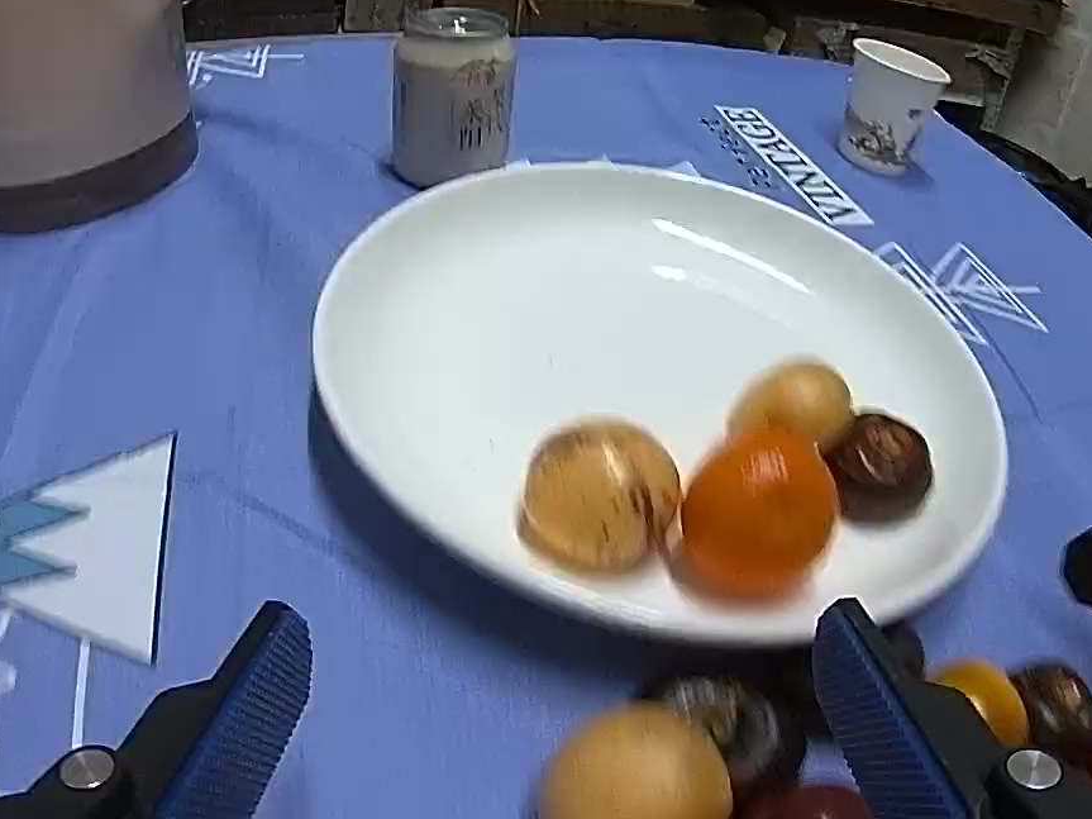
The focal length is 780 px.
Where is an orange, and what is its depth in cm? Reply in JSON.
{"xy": [761, 505], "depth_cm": 20.9}
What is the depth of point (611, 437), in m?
0.217
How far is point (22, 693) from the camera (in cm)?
17.4
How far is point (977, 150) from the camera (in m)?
0.576
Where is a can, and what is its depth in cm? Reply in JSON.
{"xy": [451, 60], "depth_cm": 35.5}
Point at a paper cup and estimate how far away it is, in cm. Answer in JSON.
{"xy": [893, 82], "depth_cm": 46.2}
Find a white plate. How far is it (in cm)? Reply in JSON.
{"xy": [529, 300], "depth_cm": 32.5}
